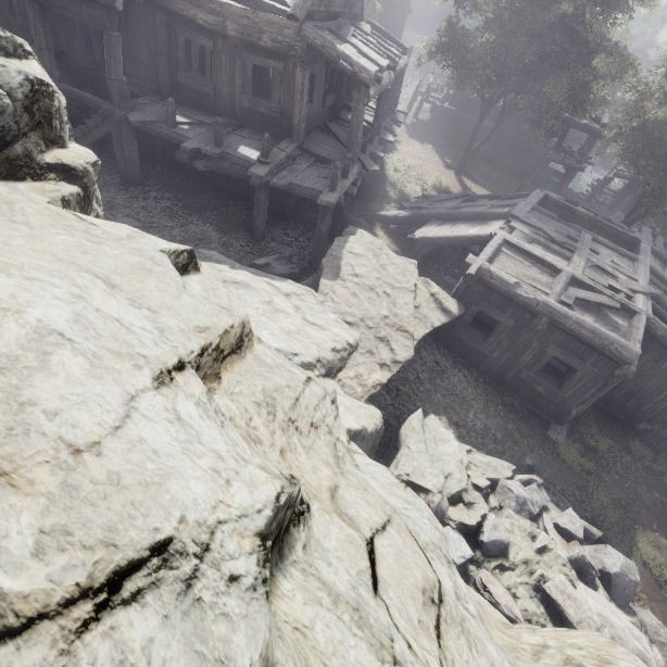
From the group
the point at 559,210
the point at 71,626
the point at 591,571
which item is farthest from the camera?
the point at 559,210

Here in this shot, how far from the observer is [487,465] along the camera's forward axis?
8406 millimetres

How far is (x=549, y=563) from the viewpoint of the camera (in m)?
6.72

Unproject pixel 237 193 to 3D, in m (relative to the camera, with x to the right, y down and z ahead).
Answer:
(-3.80, -5.51, 13.68)

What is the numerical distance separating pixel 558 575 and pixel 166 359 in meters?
7.83

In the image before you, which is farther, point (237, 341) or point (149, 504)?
point (237, 341)

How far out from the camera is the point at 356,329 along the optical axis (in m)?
8.21

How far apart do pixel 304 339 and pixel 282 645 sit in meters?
6.05

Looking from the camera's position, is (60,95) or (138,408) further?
(60,95)

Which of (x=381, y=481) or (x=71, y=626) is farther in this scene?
(x=381, y=481)

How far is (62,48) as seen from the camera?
472 inches

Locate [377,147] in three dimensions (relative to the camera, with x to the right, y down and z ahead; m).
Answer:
(1.80, -7.66, 14.30)

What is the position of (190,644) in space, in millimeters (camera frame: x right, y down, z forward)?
(-382, 831, 925)

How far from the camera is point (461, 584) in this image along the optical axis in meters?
2.65

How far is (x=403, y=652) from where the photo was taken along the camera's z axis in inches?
58.9

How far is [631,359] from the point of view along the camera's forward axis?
8.72m

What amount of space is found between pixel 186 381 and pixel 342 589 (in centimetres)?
121

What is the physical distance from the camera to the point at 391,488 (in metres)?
3.22

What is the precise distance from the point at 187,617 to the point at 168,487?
36 centimetres

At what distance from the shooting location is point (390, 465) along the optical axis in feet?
25.4

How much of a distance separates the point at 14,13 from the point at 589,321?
20705 mm

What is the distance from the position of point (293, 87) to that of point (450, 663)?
1318 centimetres

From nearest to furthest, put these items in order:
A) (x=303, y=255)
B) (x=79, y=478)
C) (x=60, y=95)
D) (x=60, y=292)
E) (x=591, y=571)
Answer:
(x=79, y=478), (x=60, y=292), (x=60, y=95), (x=591, y=571), (x=303, y=255)
